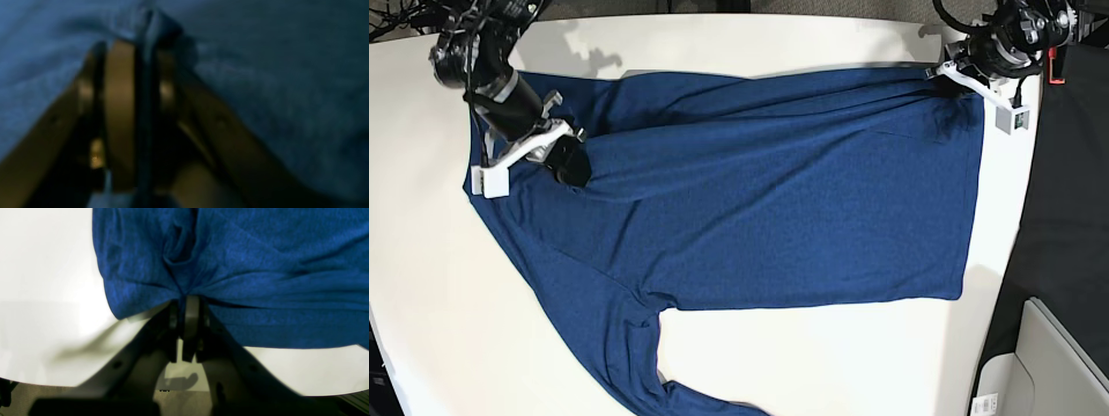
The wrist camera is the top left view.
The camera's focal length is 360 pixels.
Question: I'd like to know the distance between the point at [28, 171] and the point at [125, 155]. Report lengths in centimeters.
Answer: approximately 3.1 cm

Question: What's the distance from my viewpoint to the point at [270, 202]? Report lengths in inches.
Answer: approximately 2.4 in

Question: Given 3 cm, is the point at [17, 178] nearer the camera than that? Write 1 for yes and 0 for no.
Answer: 0

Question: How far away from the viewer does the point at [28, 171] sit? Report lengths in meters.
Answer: approximately 0.066 m

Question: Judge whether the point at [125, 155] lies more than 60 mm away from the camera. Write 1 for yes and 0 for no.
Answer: 1

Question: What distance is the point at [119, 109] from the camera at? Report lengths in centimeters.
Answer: approximately 9.1 cm

